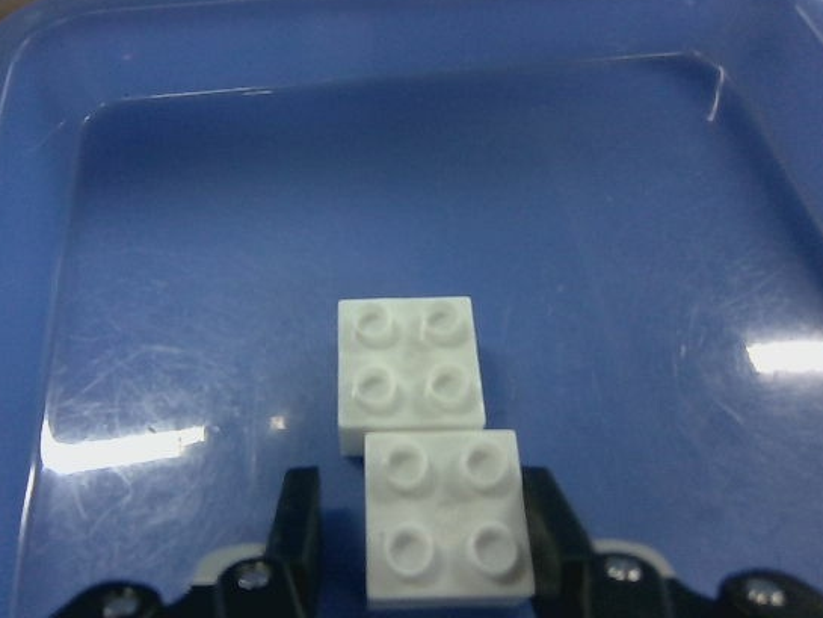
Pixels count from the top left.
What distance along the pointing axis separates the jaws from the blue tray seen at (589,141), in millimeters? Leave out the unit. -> 74
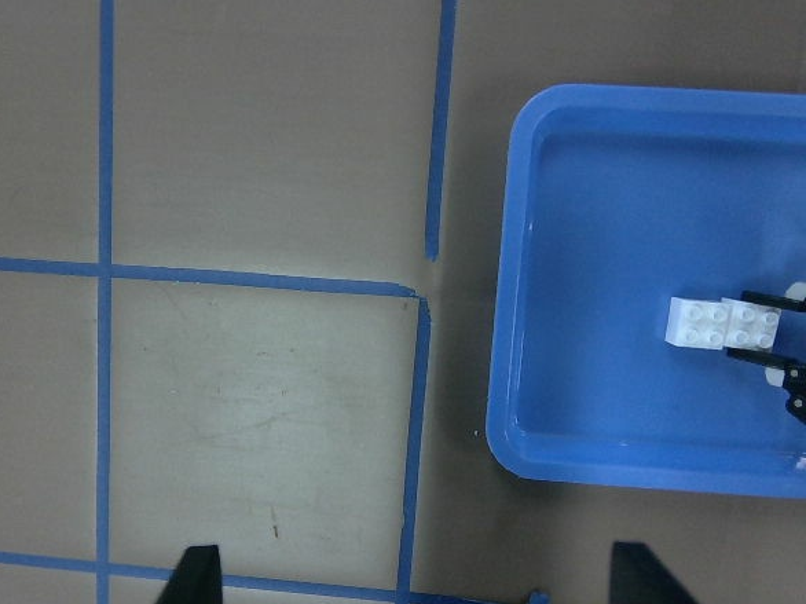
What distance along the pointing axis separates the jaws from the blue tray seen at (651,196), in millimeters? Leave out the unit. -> 299
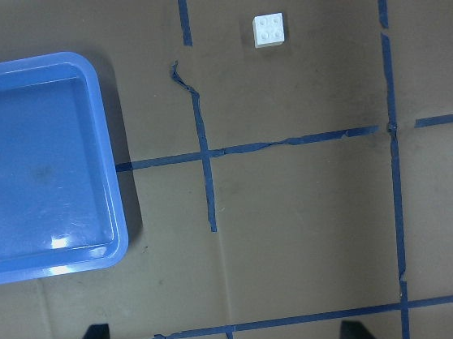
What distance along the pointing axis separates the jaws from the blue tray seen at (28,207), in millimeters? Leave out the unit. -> 338
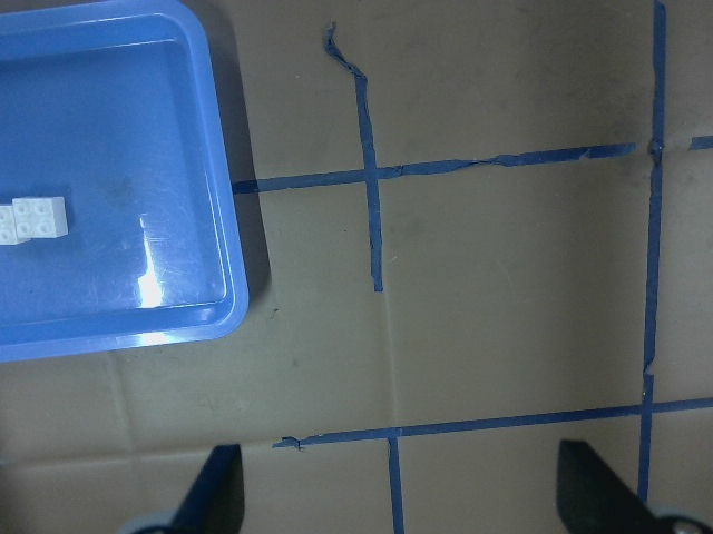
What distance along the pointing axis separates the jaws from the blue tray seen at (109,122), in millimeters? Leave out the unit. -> 277
